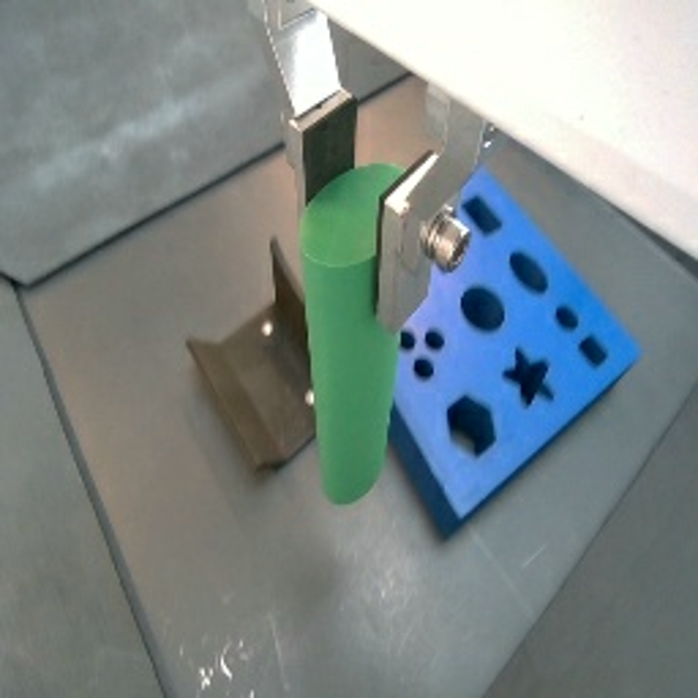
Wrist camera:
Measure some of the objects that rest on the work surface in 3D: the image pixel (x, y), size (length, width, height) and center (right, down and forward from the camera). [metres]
blue shape sorting board: [503, 350]; [0.233, 0.211, 0.050]; [0.121, -0.010, 0.428] m
dark metal bracket: [257, 377]; [0.119, 0.106, 0.050]; [-0.075, 0.015, 0.398] m

